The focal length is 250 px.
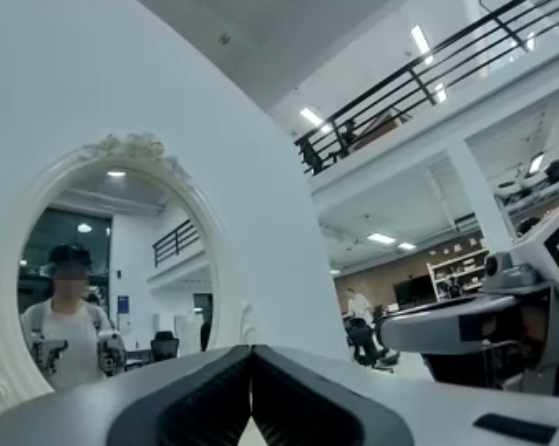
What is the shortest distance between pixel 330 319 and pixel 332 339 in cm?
8.3

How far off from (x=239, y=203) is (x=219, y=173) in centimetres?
12.0

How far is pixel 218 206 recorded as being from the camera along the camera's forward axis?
2.371ft

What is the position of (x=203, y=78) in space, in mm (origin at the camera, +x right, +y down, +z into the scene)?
(-334, -664, 1013)

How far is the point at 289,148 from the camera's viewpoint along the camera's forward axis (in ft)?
4.77

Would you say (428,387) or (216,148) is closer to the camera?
(428,387)

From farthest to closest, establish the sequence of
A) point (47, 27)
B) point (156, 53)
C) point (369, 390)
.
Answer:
point (156, 53) > point (47, 27) > point (369, 390)

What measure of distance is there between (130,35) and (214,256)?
0.97 meters

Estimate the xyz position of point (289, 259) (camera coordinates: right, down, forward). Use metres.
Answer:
(0.038, 0.135, 0.919)

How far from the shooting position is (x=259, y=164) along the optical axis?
1054mm

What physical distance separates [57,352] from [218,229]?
0.48 meters

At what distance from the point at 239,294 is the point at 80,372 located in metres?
0.41

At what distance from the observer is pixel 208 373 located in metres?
0.08

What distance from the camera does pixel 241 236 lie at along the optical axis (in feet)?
2.46

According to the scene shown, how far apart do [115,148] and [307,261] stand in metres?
0.80

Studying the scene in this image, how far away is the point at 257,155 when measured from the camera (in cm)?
108.9

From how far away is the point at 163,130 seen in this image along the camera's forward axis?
0.69 m

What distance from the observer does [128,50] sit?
72.2 centimetres

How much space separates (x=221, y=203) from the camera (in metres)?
0.74

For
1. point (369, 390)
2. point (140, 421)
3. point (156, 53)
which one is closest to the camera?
point (140, 421)

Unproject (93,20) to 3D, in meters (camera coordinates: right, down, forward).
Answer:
(-0.685, -0.792, 0.644)

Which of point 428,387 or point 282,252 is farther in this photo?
point 282,252

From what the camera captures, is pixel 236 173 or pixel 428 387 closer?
pixel 428 387
